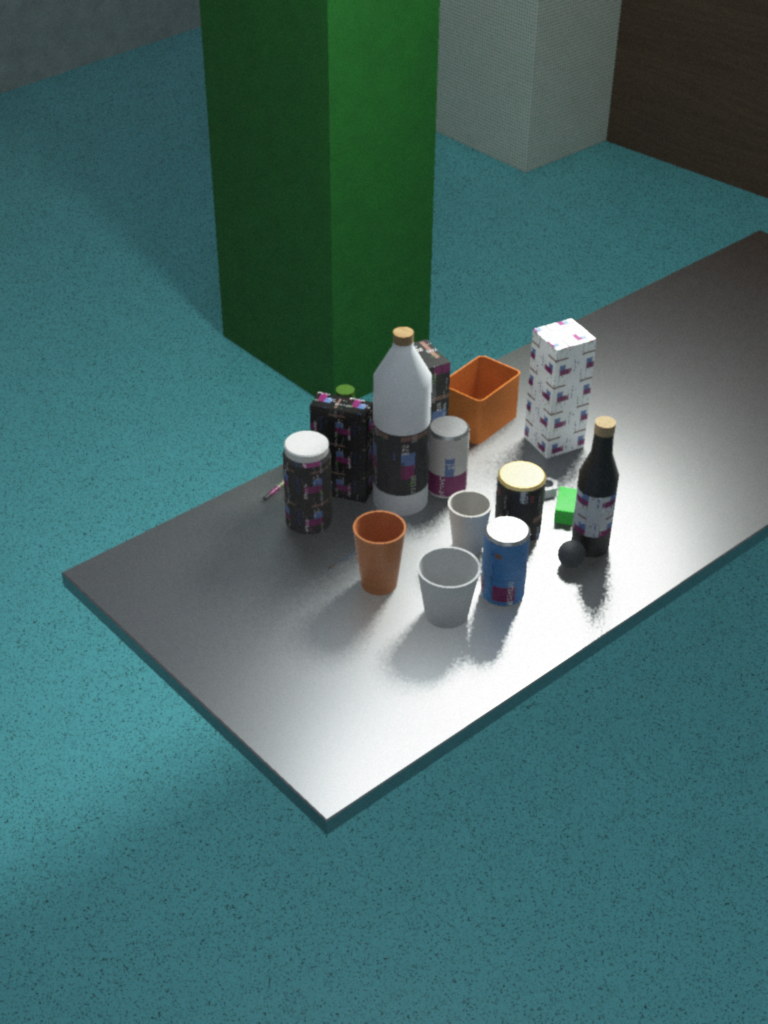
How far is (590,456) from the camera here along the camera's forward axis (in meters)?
2.095

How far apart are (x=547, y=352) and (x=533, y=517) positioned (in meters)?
0.285

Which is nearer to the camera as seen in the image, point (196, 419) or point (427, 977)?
point (427, 977)

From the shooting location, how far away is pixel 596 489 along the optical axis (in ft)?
6.898

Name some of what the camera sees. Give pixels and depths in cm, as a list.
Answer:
- jar (307,482): 215.1 cm

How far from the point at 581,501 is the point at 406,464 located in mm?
275

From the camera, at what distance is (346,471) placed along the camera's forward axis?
88.84 inches

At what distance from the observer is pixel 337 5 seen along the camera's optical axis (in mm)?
3145

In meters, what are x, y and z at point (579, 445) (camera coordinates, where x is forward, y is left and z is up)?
(2.403, -0.329, 0.112)

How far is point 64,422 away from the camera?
3741 millimetres

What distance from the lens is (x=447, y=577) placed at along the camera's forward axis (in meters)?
2.083

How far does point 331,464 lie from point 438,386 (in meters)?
0.211

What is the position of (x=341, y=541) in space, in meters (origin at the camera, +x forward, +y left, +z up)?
(2.209, 0.066, -0.046)

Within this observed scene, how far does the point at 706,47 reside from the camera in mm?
4708

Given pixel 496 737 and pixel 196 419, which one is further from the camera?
pixel 196 419

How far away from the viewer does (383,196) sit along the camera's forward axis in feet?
11.575

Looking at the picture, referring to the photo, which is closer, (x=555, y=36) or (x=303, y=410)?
(x=303, y=410)

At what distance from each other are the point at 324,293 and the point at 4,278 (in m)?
1.258
